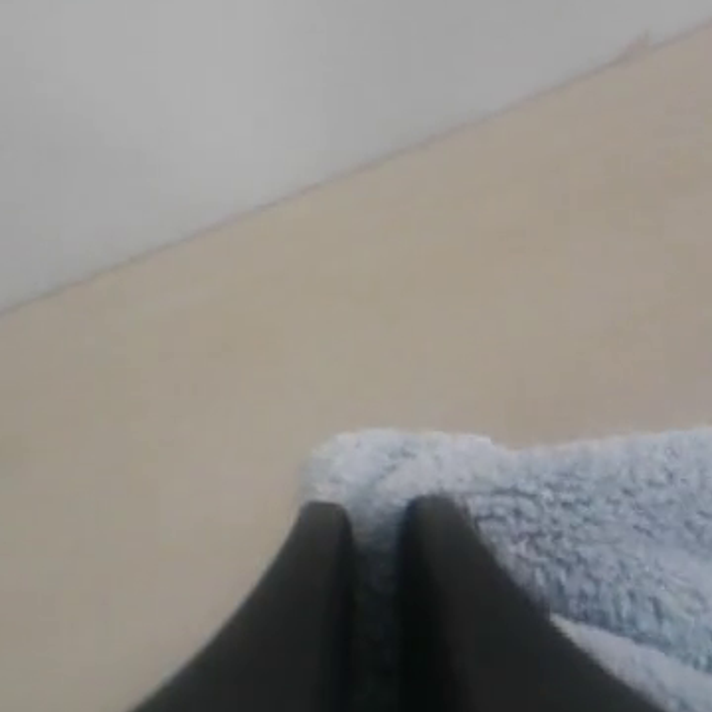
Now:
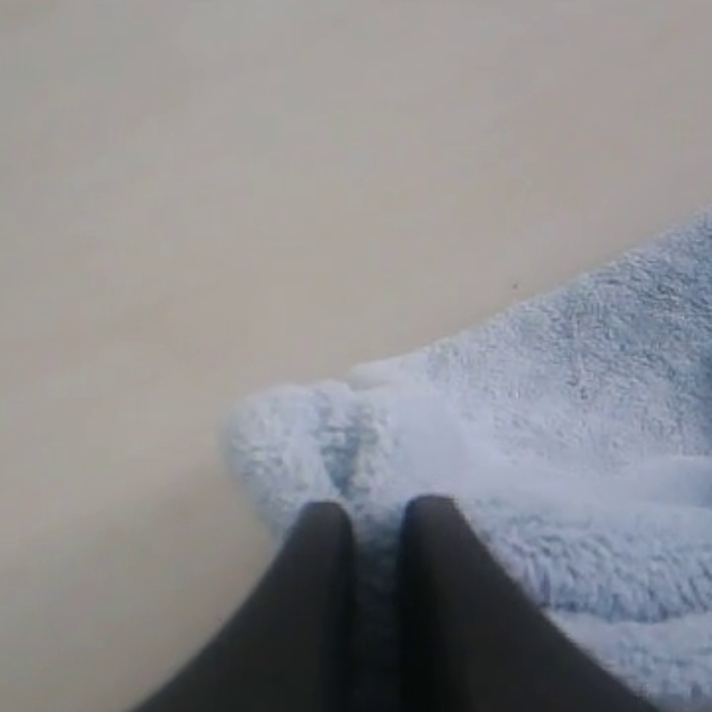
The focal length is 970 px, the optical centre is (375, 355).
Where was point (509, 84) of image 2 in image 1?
hidden
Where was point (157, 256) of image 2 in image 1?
out of view
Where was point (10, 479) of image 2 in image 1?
out of view
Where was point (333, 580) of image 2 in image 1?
on the gripper
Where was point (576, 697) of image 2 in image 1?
on the gripper
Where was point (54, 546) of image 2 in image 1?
out of view
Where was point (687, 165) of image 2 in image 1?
out of view
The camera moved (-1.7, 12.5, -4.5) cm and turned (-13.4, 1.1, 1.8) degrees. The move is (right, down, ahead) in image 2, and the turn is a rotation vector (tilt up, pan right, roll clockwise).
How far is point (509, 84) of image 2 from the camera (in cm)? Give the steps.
In image 1: hidden, so can't triangulate
Estimated depth: about 42.6 cm
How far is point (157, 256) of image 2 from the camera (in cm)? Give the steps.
In image 1: out of view, so can't triangulate
Estimated depth: about 42.8 cm
